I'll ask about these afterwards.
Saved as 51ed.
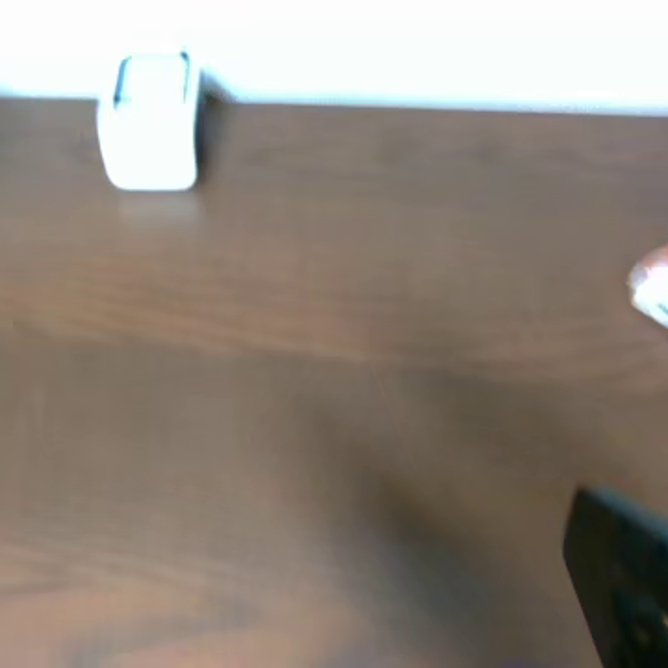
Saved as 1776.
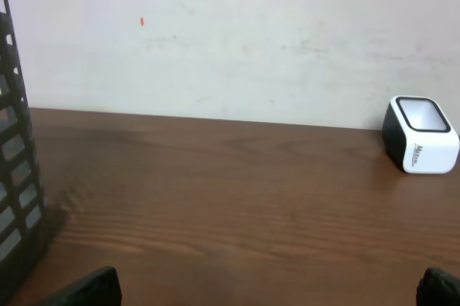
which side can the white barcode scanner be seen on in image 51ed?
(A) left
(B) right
(A) left
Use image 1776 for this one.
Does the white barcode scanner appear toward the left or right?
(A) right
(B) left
(A) right
